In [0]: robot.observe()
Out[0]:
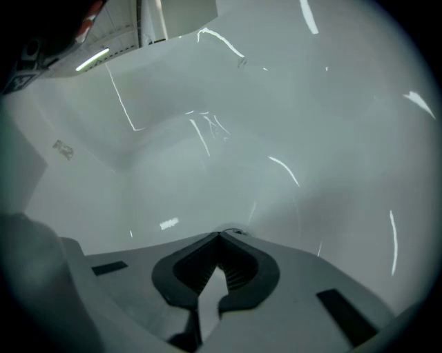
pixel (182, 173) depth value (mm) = 280
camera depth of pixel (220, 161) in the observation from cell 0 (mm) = 281
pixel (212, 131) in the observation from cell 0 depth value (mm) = 346
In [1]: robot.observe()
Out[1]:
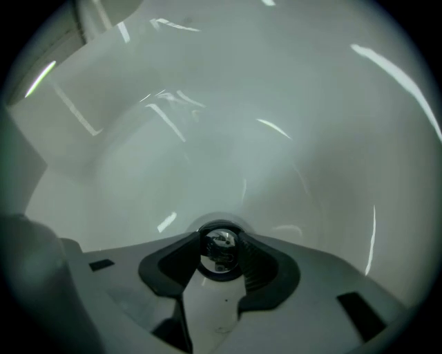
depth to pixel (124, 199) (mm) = 181
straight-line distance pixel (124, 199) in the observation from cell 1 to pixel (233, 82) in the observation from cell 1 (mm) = 349
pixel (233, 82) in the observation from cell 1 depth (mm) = 175
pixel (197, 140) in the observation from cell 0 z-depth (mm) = 335
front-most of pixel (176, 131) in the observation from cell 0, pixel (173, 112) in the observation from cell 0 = pixel (176, 131) in the observation from cell 0
